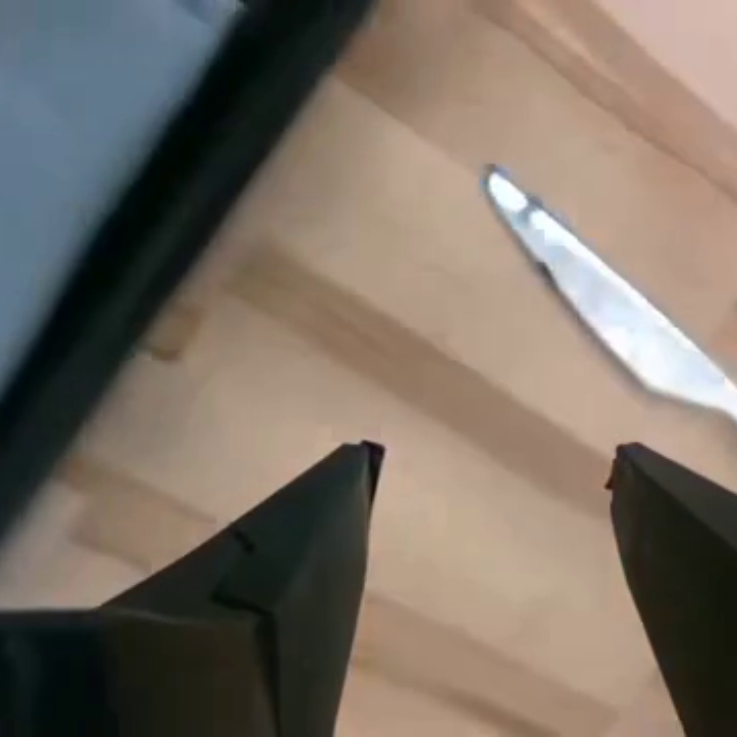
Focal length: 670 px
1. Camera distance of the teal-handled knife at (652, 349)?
205mm
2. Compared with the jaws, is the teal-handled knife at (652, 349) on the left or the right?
right
